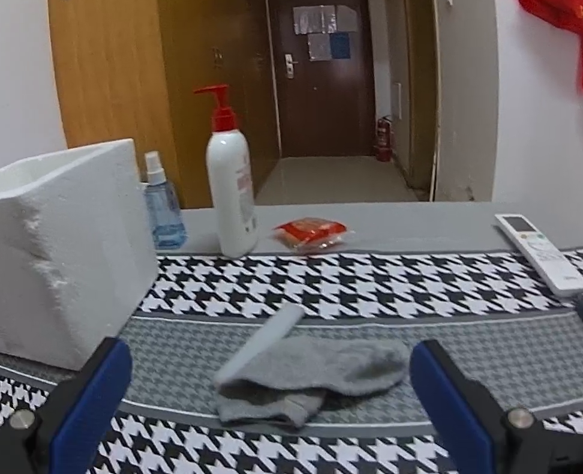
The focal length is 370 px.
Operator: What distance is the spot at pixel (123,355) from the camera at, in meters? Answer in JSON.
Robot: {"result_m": 0.101}
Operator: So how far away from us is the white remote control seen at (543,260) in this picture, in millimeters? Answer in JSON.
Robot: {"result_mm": 337}
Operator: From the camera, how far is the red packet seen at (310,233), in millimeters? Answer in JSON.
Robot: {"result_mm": 428}
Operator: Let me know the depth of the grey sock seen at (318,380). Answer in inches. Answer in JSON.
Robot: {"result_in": 8.8}
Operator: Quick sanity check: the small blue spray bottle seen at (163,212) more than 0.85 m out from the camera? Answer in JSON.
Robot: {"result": false}
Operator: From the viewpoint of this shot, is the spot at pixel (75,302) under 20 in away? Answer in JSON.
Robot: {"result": true}
